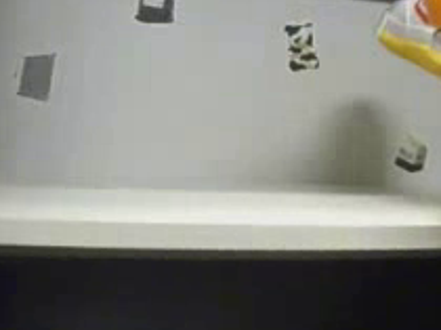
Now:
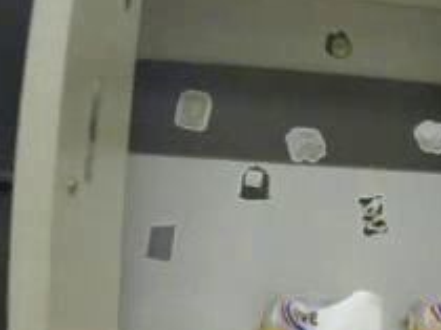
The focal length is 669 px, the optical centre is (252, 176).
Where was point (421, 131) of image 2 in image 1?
out of view
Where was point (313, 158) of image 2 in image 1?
out of view
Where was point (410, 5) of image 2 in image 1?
out of view
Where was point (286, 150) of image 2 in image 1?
out of view
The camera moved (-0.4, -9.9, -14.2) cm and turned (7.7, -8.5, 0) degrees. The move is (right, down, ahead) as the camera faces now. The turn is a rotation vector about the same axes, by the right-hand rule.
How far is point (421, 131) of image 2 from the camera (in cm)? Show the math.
Match in image 1: out of view, so can't triangulate
Depth ~ 75.6 cm
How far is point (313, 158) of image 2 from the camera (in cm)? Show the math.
Match in image 1: out of view, so can't triangulate
Depth ~ 74.4 cm
